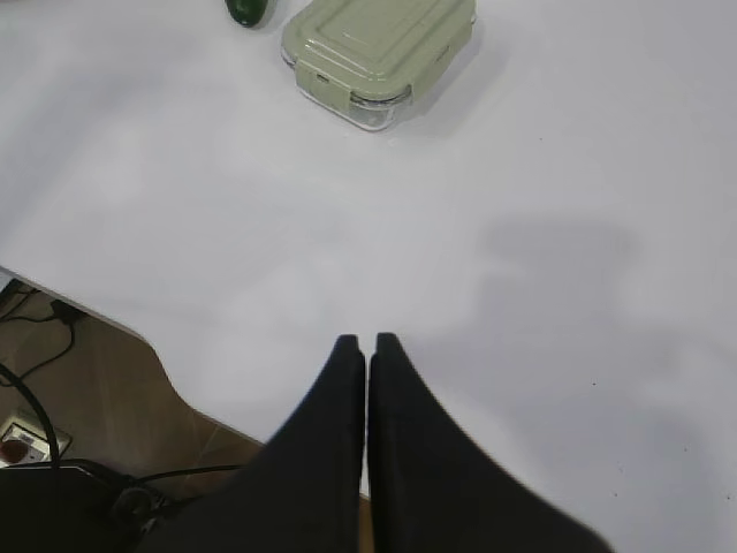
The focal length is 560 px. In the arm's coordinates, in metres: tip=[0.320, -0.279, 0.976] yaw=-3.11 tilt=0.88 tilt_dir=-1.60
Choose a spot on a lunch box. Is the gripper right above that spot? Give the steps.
Lunch box: at (380, 48)
Spot straight below the gripper: (333, 469)
Gap right in the picture ≈ 0.027 m
Gap up in the picture ≈ 0.261 m
Picture right, in the arm's axes = (cos(yaw), sin(yaw)) = (cos(-3.11), sin(-3.11)) = (-1.000, -0.032)
Picture up, in the arm's axes = (-sin(yaw), cos(yaw)) = (0.032, -1.000)
Move = gap right * picture right + gap up * picture up = 0.027 * (-1.000, -0.032) + 0.261 * (0.032, -1.000) = (-0.019, -0.262) m
New position = tip + move = (0.320, -0.279) + (-0.019, -0.262) = (0.301, -0.541) m
Distance to move = sqrt((-0.019)^2 + (-0.262)^2) = 0.263 m
Lined up (within 0.02 m)? 0.263 >= 0.02, so no
